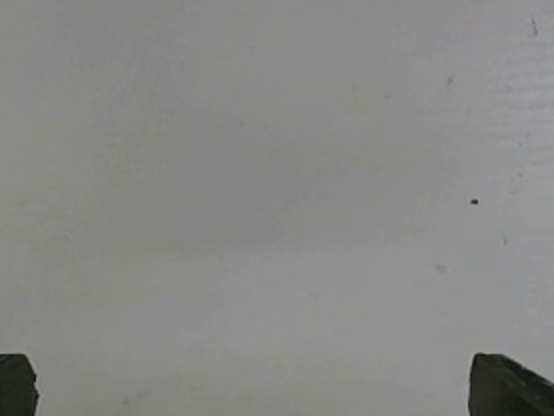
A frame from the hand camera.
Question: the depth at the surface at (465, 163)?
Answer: roughly 29.0 centimetres

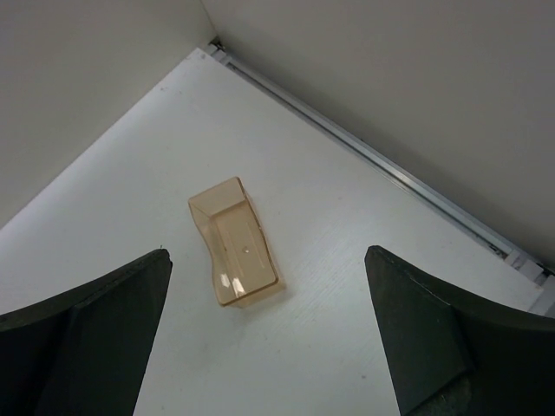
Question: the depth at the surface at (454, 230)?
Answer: roughly 45.1 centimetres

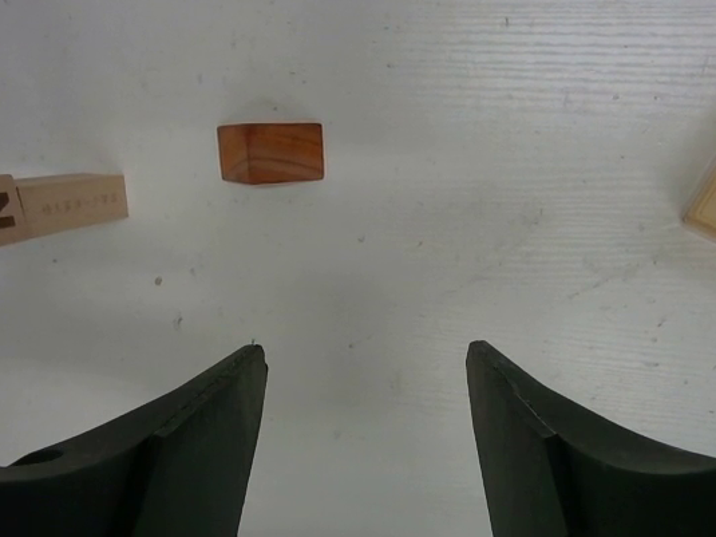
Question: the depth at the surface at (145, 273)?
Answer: roughly 32.7 centimetres

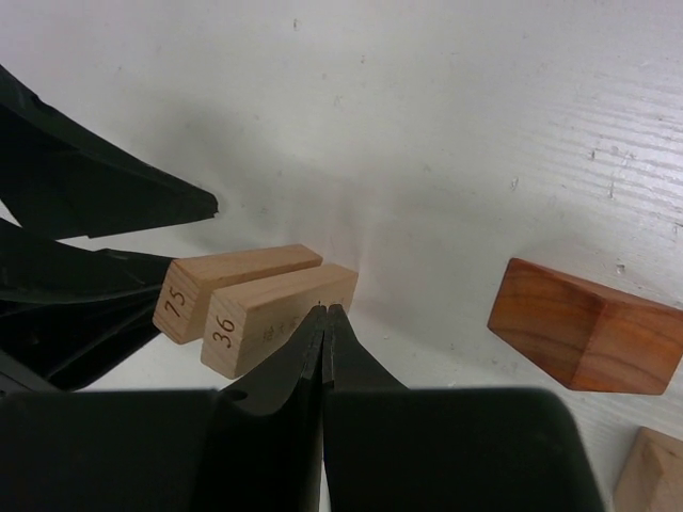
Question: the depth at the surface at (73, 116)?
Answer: roughly 26.6 centimetres

